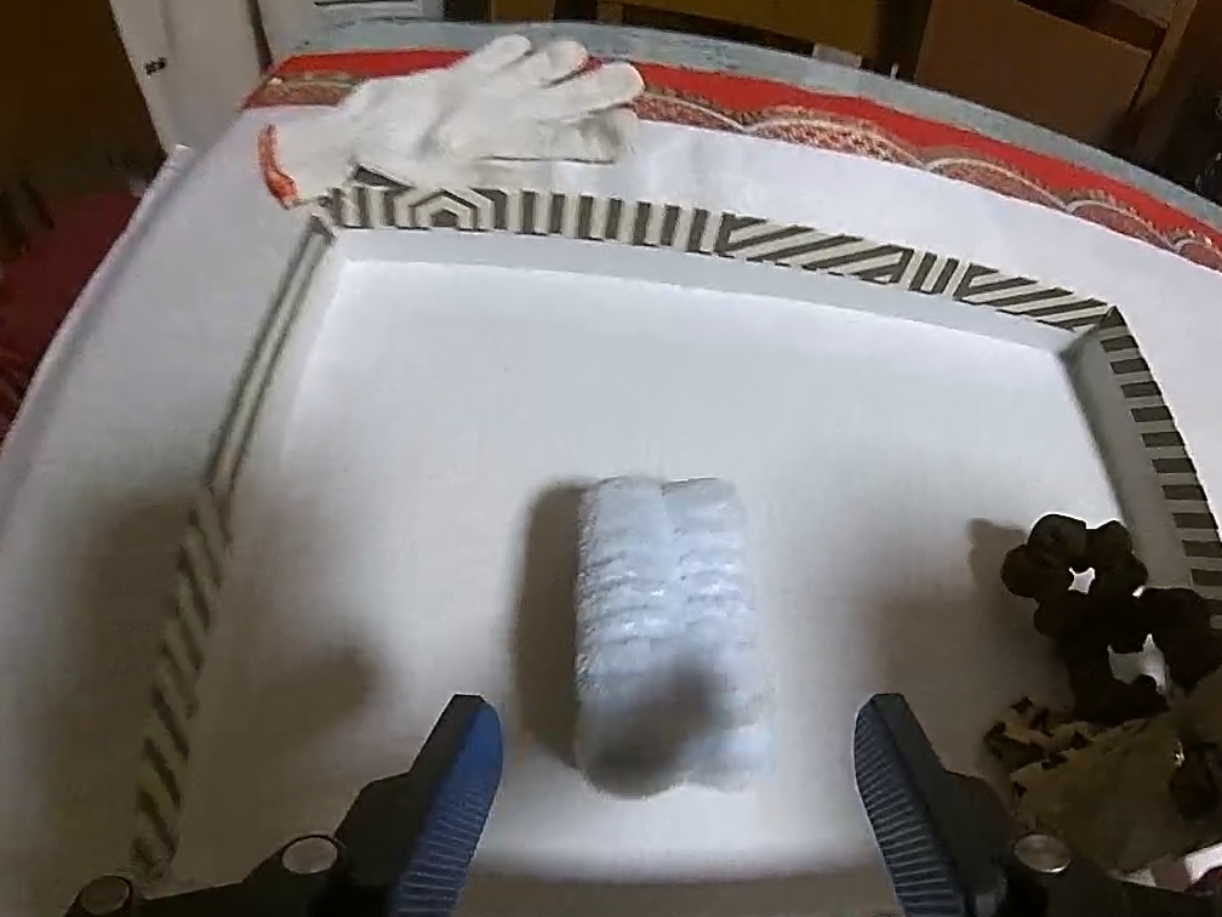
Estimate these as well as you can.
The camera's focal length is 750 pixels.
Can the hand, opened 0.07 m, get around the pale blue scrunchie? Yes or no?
yes
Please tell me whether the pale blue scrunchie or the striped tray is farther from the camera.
the striped tray
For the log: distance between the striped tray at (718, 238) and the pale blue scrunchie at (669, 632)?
~0.159 m
